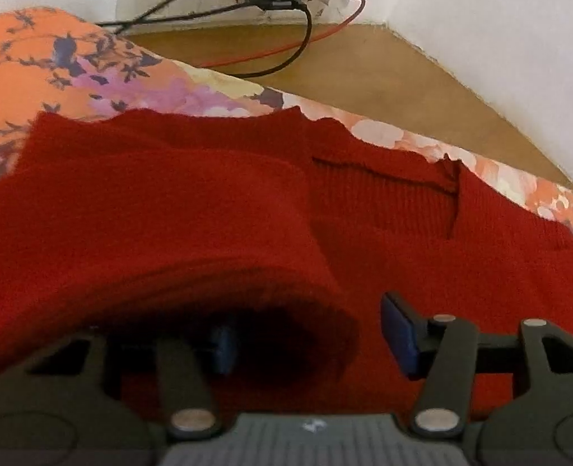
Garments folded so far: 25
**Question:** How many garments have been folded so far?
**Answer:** 25 garments

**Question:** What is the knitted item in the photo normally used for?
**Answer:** Wearing for warmth

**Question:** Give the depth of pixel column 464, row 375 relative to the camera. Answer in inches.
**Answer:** 2.9 inches

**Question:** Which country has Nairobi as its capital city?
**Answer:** Kenya

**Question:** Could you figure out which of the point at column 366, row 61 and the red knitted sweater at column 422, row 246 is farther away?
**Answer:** The point at column 366, row 61

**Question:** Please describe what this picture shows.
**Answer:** A red garment lies on a colourful patterned fabric, with part of a dark gripper visible along the bottom edge.

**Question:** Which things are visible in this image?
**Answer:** A red garment, a patterned fabric, thin cables, a brown surface and parts of a dark gripper are visible.

